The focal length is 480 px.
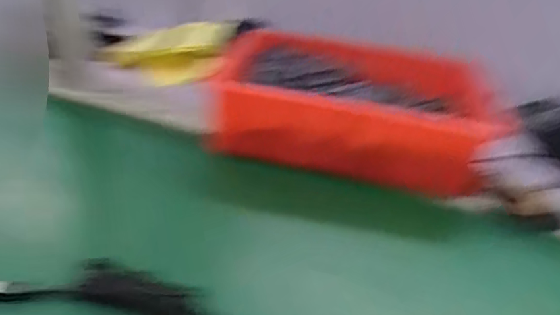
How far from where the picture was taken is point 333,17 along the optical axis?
4.455 feet

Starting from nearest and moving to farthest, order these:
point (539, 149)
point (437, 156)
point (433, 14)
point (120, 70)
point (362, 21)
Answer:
point (437, 156) < point (539, 149) < point (120, 70) < point (362, 21) < point (433, 14)

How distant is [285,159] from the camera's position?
1.723 ft

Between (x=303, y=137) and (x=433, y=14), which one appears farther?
(x=433, y=14)

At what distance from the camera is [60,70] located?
0.769m

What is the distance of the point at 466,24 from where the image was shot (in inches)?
66.62

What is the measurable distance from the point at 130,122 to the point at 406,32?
1.239m

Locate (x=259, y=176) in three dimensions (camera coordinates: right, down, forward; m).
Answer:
(-0.023, 0.022, 0.558)

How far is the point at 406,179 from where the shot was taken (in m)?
0.518

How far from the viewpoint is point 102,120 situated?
0.556 m

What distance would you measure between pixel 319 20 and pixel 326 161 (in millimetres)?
885

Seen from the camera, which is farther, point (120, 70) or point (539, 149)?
point (120, 70)

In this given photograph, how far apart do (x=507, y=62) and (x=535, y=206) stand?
1.510m

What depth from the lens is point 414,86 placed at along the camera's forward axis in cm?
57.4

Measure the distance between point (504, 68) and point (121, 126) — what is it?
1598 mm

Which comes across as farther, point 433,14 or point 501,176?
point 433,14

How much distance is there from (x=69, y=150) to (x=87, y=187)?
60mm

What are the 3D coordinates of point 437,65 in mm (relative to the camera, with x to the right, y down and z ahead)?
(183, -107, 564)

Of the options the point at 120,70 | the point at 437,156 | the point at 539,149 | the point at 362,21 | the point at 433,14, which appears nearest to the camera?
the point at 437,156

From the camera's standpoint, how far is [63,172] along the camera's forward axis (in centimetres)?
51.6

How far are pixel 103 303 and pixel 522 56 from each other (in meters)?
1.768

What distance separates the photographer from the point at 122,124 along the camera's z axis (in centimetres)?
55.4

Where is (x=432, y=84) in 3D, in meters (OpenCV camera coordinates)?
(0.179, -0.086, 0.569)
